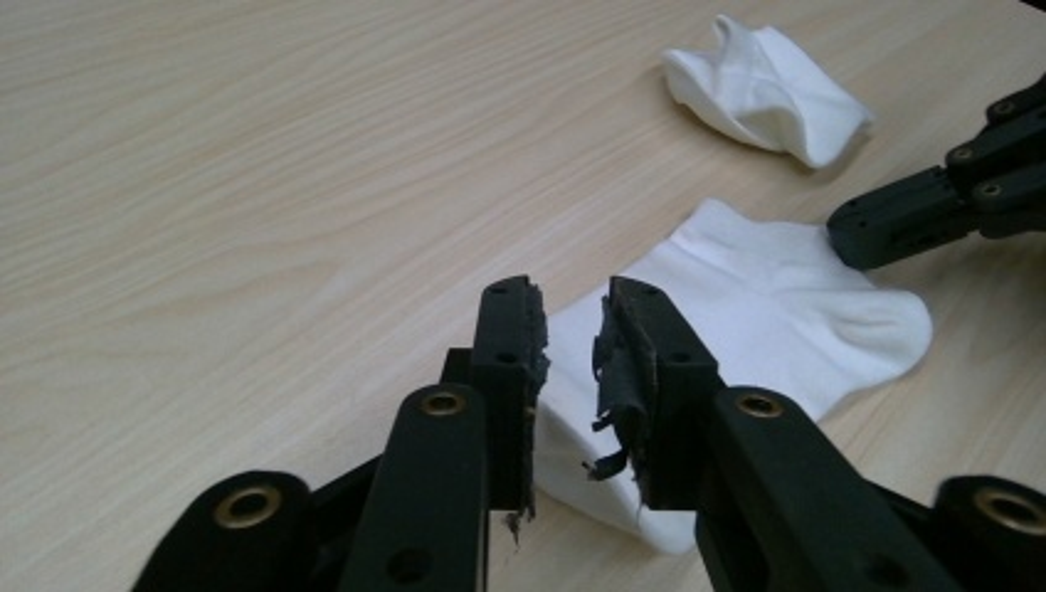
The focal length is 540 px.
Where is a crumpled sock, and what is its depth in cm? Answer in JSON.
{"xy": [765, 87], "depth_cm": 24.4}
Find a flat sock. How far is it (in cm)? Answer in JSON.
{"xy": [751, 321], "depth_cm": 19.1}
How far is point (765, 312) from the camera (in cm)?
19.3
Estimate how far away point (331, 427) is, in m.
0.160
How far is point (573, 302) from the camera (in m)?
0.193
